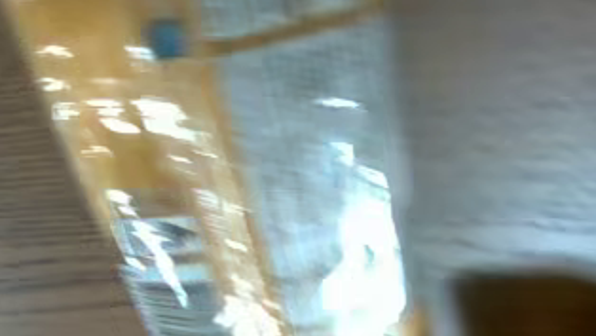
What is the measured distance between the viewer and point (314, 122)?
139 mm

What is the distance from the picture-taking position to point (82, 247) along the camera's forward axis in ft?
0.64

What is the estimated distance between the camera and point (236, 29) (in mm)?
130

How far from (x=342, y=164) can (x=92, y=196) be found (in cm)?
6.6

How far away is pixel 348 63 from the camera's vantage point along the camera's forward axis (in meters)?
0.14

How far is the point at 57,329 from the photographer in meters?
0.21

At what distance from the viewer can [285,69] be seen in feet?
0.44

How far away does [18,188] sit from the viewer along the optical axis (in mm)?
186

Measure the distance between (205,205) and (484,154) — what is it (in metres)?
0.08

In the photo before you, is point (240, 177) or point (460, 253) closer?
point (240, 177)

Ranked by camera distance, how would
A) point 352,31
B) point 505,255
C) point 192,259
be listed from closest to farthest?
point 352,31
point 192,259
point 505,255

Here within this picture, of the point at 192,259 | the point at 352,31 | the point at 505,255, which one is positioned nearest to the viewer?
the point at 352,31

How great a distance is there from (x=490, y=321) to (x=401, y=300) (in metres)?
0.05

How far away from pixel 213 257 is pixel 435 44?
79mm

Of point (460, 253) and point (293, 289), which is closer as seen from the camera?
point (293, 289)

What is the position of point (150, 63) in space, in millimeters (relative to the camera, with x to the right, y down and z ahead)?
(-32, -23, 134)

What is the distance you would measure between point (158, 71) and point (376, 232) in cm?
6.5

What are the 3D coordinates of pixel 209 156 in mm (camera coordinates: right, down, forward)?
(-21, -3, 142)

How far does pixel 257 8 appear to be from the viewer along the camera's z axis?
0.13m

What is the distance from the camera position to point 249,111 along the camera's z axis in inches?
5.41

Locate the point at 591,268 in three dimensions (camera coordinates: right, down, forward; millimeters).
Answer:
(90, 31, 193)

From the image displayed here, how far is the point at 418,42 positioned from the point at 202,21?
62 millimetres

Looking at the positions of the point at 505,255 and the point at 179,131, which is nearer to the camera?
the point at 179,131
